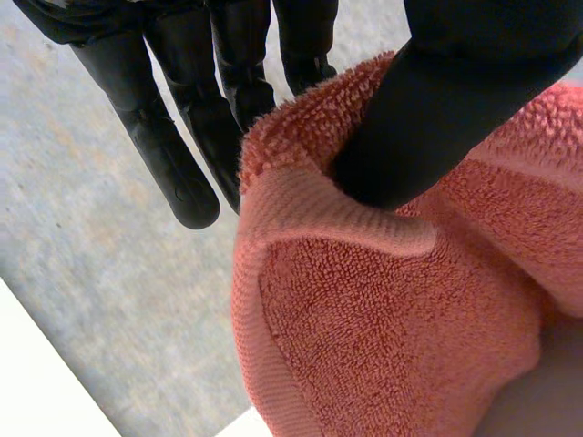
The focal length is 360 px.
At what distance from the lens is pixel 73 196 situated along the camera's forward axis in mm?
632

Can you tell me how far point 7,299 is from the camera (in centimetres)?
58.8

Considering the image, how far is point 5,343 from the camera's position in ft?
1.75

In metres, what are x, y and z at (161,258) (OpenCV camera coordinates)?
(-0.235, 0.066, 0.643)

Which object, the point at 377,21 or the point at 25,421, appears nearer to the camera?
the point at 25,421

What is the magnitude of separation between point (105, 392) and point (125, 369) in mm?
52

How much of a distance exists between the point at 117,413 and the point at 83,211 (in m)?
0.36

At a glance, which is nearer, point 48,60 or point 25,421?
point 25,421

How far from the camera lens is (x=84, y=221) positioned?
632mm

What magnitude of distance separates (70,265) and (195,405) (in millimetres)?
334

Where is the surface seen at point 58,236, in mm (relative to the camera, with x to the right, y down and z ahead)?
(-412, 26, 626)

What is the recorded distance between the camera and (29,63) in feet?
2.08

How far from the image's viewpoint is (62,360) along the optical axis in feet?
1.98

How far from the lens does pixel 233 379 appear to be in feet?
2.12

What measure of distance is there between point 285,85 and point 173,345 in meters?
0.53

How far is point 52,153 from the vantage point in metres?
0.63
